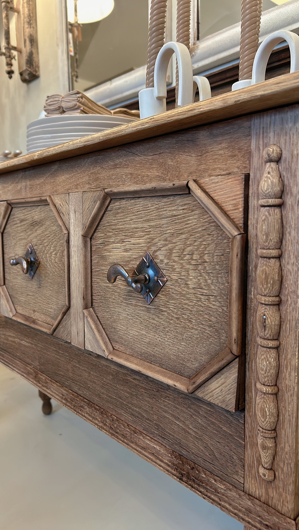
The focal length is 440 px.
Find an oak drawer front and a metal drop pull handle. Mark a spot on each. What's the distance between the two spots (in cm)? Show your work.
Oak drawer front: at (186, 284), depth: about 42.1 cm
Metal drop pull handle: at (142, 278), depth: about 44.6 cm
Difference across the image: about 4.3 cm
Depth difference = 44.6 - 42.1 = 2.5 cm
Total distance = sqrt(difference across the image^2 + depth difference^2) = sqrt(4.3^2 + 2.5^2) = 5.0 cm
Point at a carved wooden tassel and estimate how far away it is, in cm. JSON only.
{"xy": [268, 307], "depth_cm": 36.6}
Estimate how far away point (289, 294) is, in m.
0.358
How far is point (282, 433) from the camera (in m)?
0.368
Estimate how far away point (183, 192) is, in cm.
41.7
